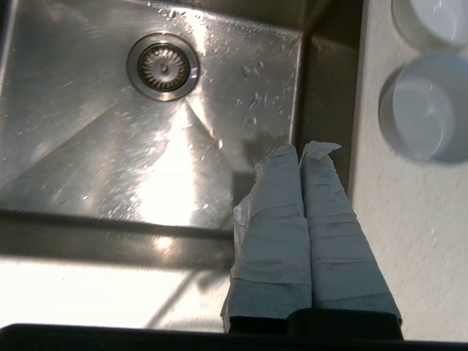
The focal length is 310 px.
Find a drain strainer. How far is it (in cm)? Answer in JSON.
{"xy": [162, 62], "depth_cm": 54.0}
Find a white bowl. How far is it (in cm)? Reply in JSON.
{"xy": [438, 104], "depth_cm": 36.9}
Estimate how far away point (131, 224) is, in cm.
49.9
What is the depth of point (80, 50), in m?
0.514
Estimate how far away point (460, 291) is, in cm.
34.7
